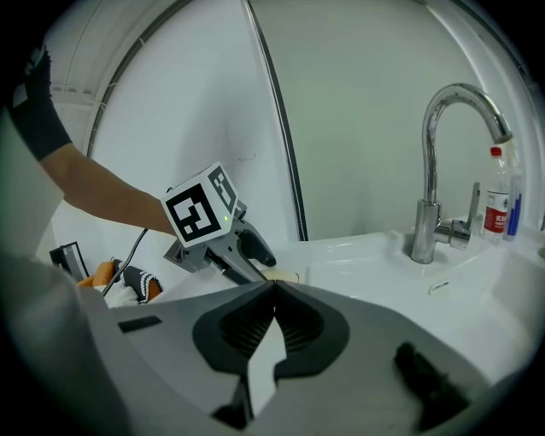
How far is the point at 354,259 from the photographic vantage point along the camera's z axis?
21.9 centimetres

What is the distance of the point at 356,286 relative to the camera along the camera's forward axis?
0.172 m

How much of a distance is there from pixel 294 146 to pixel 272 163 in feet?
0.593

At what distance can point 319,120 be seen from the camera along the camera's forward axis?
0.332 m

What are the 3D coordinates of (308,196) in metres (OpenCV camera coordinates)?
(0.114, -0.069, 0.395)

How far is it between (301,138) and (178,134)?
37.9 centimetres

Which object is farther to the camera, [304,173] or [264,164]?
[304,173]

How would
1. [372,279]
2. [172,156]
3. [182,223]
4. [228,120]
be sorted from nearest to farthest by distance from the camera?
[182,223] → [372,279] → [228,120] → [172,156]

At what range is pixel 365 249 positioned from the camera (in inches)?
8.45

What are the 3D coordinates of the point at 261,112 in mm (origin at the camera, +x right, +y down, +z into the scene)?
(-23, -222, 226)

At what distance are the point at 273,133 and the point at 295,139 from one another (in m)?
0.144

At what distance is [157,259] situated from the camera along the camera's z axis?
477mm

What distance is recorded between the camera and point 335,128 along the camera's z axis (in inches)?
12.82

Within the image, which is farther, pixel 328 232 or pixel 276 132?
pixel 328 232

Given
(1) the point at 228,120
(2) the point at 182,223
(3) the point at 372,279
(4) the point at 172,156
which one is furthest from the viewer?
(4) the point at 172,156

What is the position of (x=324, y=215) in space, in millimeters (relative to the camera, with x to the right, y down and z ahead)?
(166, -7, 397)

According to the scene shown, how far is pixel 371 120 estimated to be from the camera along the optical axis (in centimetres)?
28.6

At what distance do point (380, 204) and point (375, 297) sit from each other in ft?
1.056

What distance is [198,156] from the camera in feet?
0.954

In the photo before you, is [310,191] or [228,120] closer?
[228,120]

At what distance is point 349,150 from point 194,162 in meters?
0.449

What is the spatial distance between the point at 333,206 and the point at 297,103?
356 millimetres

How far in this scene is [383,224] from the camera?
1.161 ft
